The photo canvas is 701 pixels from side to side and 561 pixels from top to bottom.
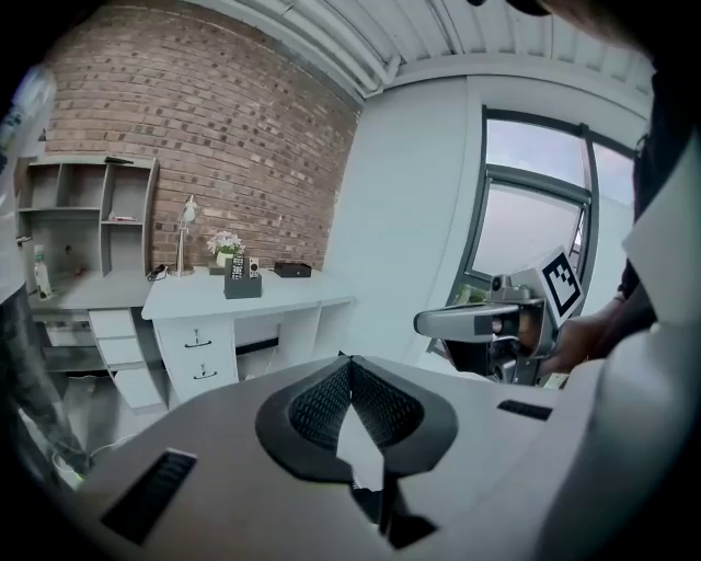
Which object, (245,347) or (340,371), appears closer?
(340,371)

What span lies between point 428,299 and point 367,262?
0.557 m

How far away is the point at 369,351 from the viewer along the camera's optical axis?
1320 mm

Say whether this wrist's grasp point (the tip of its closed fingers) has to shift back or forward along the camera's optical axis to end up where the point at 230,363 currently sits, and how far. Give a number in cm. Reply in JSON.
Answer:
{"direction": "forward", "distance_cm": 54.7}

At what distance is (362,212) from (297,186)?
1.872 feet

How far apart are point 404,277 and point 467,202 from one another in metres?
0.648

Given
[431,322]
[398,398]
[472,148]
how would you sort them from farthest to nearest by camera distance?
1. [472,148]
2. [431,322]
3. [398,398]

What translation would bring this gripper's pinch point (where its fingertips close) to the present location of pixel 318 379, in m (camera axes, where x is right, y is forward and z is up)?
(-0.022, -0.039, 0.005)

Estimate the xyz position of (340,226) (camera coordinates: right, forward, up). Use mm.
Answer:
(-80, 1512, 491)

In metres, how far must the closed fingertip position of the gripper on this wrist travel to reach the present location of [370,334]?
1.283

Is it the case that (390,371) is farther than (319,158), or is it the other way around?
(319,158)

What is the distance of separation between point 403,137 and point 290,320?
1.754 m

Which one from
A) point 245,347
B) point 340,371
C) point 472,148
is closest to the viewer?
point 340,371

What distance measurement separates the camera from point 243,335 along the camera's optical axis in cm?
116.3

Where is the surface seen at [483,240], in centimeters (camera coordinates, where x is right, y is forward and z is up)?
(102.2, 103.5, 28.8)

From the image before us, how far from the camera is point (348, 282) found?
1.450 meters

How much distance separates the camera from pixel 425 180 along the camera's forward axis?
1.009 m

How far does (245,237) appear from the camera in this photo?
102.7 cm

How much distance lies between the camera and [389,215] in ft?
3.954

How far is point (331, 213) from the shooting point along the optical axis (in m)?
1.518

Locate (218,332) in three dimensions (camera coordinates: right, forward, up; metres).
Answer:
(-0.556, 0.582, -0.232)

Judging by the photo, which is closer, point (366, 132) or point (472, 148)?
point (472, 148)

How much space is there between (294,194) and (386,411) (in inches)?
55.31

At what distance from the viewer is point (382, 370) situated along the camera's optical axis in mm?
80

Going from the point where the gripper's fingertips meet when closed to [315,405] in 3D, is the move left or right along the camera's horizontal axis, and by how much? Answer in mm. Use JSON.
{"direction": "left", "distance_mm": 23}

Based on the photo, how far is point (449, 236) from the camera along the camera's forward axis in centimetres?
93.5

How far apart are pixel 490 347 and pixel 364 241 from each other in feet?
4.133
